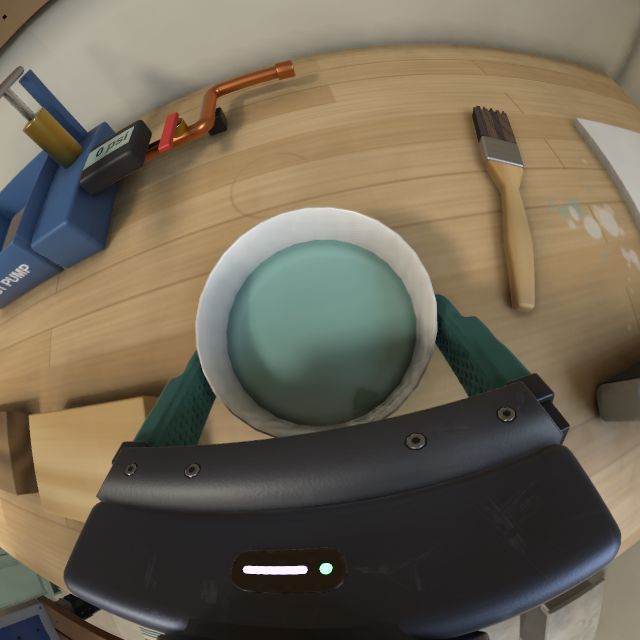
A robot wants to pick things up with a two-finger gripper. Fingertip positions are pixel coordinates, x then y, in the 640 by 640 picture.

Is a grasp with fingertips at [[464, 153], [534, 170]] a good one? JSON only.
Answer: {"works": true}

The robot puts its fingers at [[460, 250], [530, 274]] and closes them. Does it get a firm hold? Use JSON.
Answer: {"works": false, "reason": "off_balance"}

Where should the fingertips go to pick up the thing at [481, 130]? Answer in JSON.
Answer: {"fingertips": [[459, 142], [535, 194]]}

